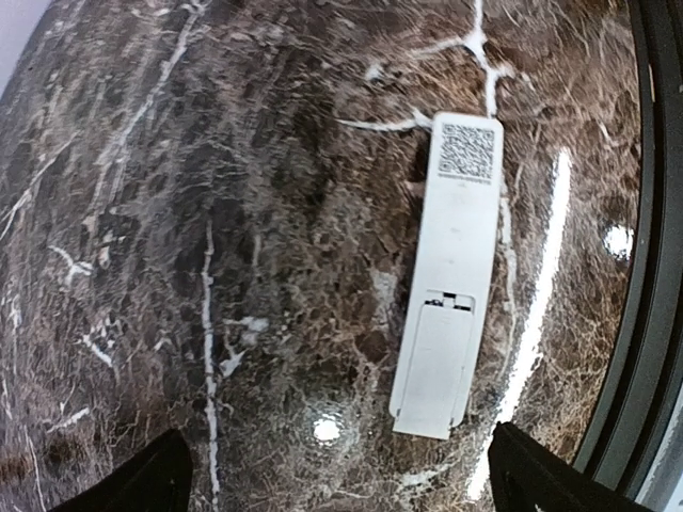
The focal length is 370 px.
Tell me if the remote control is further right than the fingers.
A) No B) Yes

B

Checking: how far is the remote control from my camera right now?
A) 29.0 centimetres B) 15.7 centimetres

B

